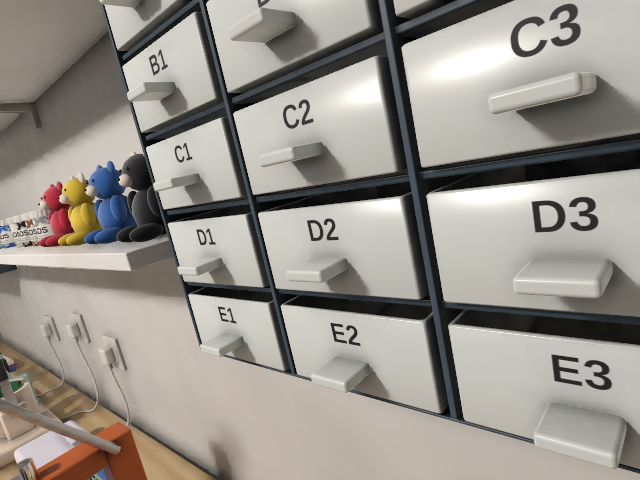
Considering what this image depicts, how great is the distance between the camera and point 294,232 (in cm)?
26.3

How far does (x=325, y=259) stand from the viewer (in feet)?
0.81

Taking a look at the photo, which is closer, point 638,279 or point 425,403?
point 638,279

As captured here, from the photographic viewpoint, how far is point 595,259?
15.6cm

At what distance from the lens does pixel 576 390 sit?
0.18 m

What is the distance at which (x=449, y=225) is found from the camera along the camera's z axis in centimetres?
19.3

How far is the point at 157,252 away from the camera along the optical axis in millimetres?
450

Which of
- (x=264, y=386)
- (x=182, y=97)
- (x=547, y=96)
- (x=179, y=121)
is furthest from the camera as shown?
(x=264, y=386)

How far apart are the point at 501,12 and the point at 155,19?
0.24 metres

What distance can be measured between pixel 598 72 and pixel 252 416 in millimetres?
667

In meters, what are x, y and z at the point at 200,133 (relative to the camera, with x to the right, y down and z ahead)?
(-0.084, -0.075, 0.298)

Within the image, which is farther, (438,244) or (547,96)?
(438,244)

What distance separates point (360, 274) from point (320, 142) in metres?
0.08

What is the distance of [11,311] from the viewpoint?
1.81m

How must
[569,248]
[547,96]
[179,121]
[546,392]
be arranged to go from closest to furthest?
[547,96] → [569,248] → [546,392] → [179,121]

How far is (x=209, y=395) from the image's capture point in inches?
30.00

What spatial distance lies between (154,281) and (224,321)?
1.589ft

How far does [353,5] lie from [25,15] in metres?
0.54

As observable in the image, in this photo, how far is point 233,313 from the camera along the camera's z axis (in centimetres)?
33.7

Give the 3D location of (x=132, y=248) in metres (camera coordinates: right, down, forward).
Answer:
(-0.200, 0.009, 0.452)

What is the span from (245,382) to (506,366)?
21.15 inches

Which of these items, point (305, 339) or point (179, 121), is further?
point (179, 121)

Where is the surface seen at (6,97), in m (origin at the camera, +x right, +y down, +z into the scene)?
(-0.629, -0.286, 0.848)
